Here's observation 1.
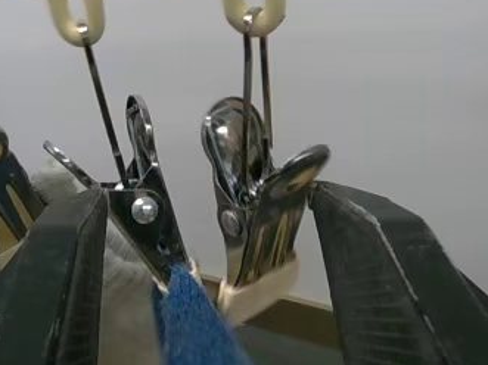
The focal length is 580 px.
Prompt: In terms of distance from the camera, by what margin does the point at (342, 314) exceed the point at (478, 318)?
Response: 2.5 cm

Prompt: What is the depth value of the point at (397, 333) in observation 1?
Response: 7.5 cm

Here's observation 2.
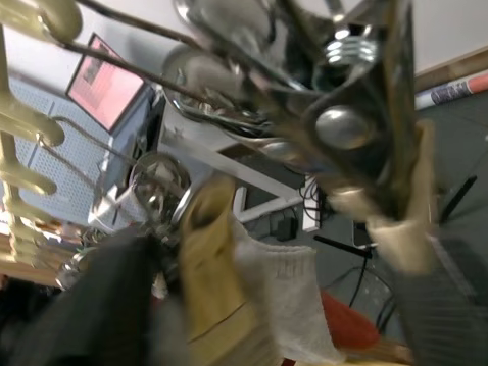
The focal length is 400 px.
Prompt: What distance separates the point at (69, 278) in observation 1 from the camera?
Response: 7.2 cm

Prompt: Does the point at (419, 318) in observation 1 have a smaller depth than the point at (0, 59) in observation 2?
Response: yes

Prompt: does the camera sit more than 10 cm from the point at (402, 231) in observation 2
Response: no

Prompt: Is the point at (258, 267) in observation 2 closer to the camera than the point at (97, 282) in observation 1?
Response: no

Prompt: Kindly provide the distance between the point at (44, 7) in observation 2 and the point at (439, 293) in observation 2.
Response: 11.0 cm

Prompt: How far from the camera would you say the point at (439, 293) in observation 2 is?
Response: 7.5 cm

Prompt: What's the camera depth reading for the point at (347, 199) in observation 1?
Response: 9.4 cm

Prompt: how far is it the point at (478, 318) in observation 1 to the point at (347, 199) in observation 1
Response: 2.9 cm

